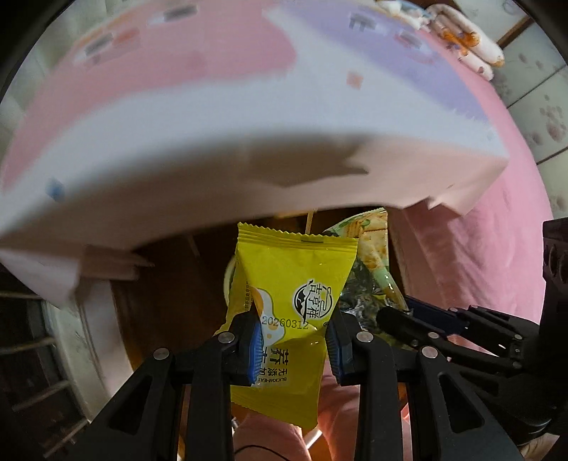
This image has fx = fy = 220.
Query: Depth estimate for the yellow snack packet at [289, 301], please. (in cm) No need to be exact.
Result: Around 9 cm.
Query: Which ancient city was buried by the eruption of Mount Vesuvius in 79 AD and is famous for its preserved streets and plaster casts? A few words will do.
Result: Pompeii, in Italy
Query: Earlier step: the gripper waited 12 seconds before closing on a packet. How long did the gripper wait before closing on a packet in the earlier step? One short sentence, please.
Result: It waited 12 seconds before closing.
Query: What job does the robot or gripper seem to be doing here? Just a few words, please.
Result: Handling small packaged items
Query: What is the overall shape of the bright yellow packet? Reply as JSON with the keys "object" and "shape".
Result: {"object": "bright yellow packet", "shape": "roughly rectangular"}
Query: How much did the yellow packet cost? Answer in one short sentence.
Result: I can't tell the packet's price from this photo.
